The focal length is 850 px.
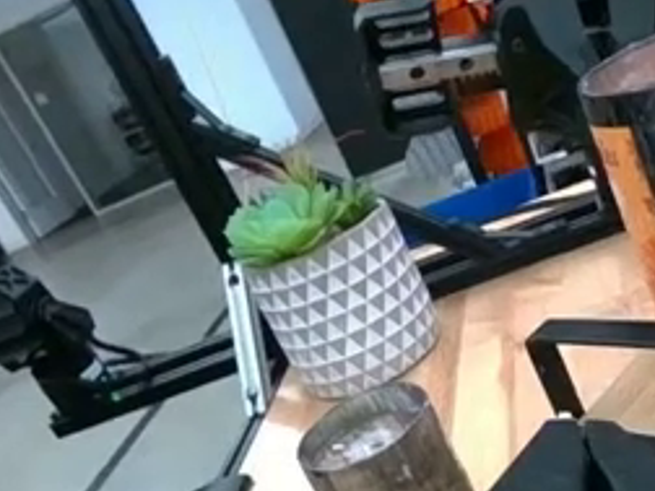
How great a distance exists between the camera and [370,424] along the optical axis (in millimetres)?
477

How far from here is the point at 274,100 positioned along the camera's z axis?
5.630m

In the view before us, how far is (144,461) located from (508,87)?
3.102 metres

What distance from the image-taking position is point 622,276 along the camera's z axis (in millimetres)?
672

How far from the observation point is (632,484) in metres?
0.079

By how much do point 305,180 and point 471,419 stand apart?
26.1cm

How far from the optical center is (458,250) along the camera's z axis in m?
0.799

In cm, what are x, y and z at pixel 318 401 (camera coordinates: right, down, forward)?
(-0.6, 13.4, 73.0)

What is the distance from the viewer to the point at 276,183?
2.451 ft

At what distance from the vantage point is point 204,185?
82.1 centimetres

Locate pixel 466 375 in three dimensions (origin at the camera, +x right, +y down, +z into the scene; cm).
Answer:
(10.8, 10.1, 64.4)

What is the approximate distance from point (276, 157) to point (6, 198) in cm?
563.2

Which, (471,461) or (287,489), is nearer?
(471,461)

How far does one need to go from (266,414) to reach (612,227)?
359 mm

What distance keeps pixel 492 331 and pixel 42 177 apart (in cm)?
578.6

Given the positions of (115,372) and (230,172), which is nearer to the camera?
(230,172)

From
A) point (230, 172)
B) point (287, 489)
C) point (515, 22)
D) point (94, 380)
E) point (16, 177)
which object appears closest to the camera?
point (515, 22)

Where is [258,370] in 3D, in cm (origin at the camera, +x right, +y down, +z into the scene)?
(-6.0, 11.5, 79.3)

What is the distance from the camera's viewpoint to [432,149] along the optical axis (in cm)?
313.1

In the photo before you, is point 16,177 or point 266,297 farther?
point 16,177

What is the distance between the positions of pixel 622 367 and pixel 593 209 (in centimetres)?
56.2

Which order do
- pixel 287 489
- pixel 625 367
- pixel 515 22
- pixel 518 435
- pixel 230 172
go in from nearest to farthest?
pixel 625 367 → pixel 515 22 → pixel 518 435 → pixel 287 489 → pixel 230 172

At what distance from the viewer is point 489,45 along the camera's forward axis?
0.358 metres
